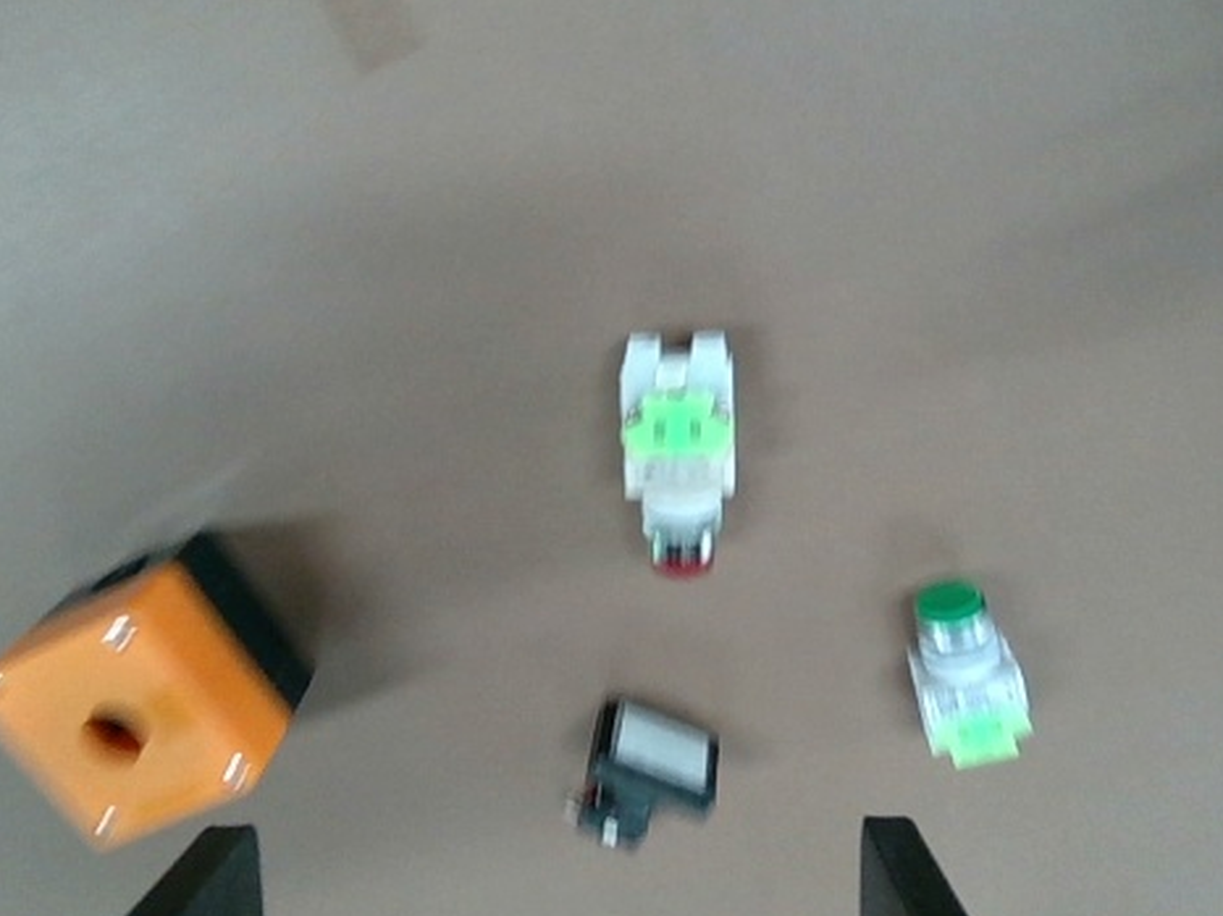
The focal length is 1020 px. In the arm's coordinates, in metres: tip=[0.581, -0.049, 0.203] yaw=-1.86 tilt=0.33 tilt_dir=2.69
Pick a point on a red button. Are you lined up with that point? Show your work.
Red button: at (681, 528)
Spot straight below the gripper: (629, 418)
Error right in the image ≈ 0.017 m
Error up in the image ≈ -0.041 m
Image right, in the arm's axes = (cos(yaw), sin(yaw)) = (cos(-1.86), sin(-1.86)) = (-0.285, -0.958)
Image up, in the arm's axes = (-sin(yaw), cos(yaw)) = (0.958, -0.285)
Move = error right · image right + error up · image up = 0.017 · (-0.285, -0.958) + (-0.041) · (0.958, -0.285) = (-0.044, -0.005) m
Target = tip + move = (0.581, -0.049) + (-0.044, -0.005) = (0.537, -0.054) m
Distance to move = √((-0.044)² + (-0.005)²) = 0.044 m
Lined up (within 0.02 m)? 0.044 ≥ 0.02, so no
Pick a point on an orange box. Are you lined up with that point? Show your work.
Orange box: at (129, 725)
Spot straight below the gripper: (629, 418)
Error right in the image ≈ -0.178 m
Error up in the image ≈ -0.104 m
Image right, in the arm's axes = (cos(yaw), sin(yaw)) = (cos(-1.86), sin(-1.86)) = (-0.285, -0.958)
Image up, in the arm's axes = (-sin(yaw), cos(yaw)) = (0.958, -0.285)
Move = error right · image right + error up · image up = -0.178 · (-0.285, -0.958) + (-0.104) · (0.958, -0.285) = (-0.049, 0.200) m
Target = tip + move = (0.581, -0.049) + (-0.049, 0.200) = (0.532, 0.151) m
Distance to move = √((-0.049)² + 0.200²) = 0.206 m
Lined up (within 0.02 m)? 0.206 ≥ 0.02, so no
